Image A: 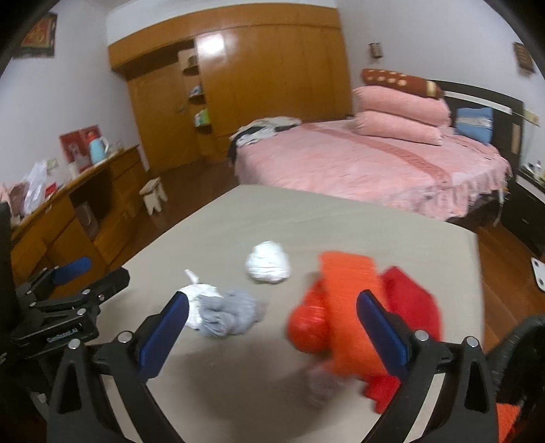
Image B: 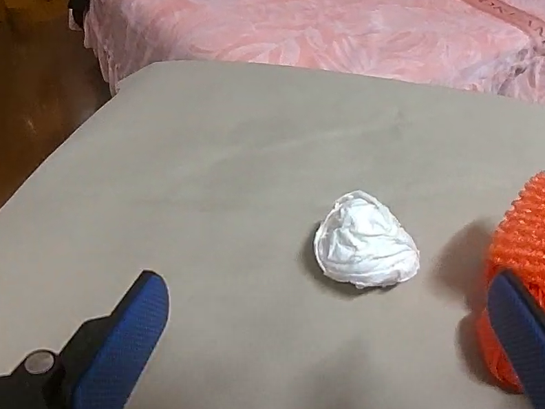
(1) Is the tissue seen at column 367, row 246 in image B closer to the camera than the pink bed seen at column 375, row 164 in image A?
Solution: Yes
